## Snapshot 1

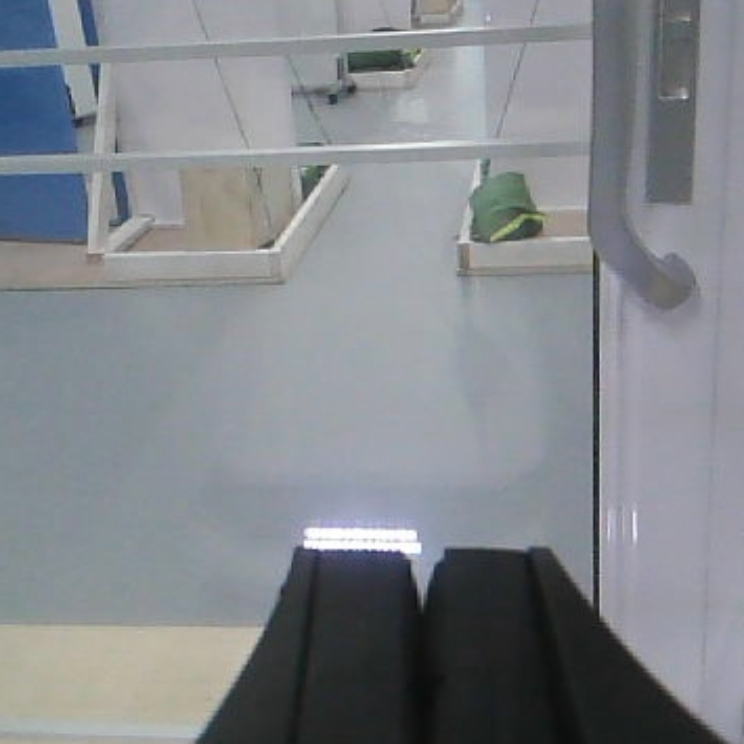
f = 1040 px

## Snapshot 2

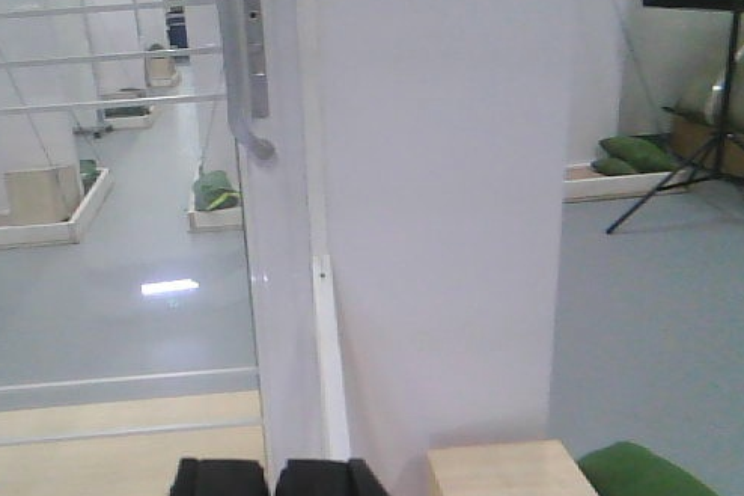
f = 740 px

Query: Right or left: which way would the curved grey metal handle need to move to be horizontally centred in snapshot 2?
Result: Right
